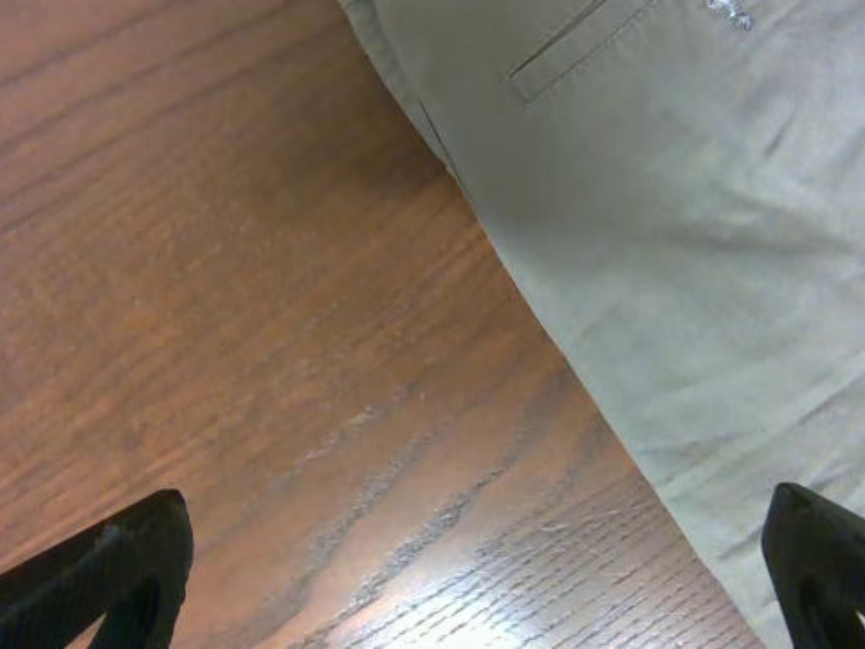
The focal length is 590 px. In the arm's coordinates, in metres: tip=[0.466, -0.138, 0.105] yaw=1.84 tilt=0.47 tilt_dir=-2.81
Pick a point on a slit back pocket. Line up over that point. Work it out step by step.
Slit back pocket: pixel (559, 63)
Going straight down, the gripper lands at: (484, 435)
Error right in the picture ≈ 0.024 m
Error up in the picture ≈ 0.124 m
Picture right, in the arm's axes = (cos(yaw), sin(yaw)) = (cos(1.84), sin(1.84)) = (-0.266, 0.964)
Picture up, in the arm's axes = (-sin(yaw), cos(yaw)) = (-0.964, -0.266)
Move = error right * picture right + error up * picture up = 0.024 * (-0.266, 0.964) + 0.124 * (-0.964, -0.266) = (-0.126, -0.010) m
Goal = tip + move = (0.466, -0.138) + (-0.126, -0.010) = (0.340, -0.148) m
Distance to move = sqrt((-0.126)^2 + (-0.010)^2) = 0.126 m
Lined up already (within 0.02 m)? 0.126 >= 0.02, so no
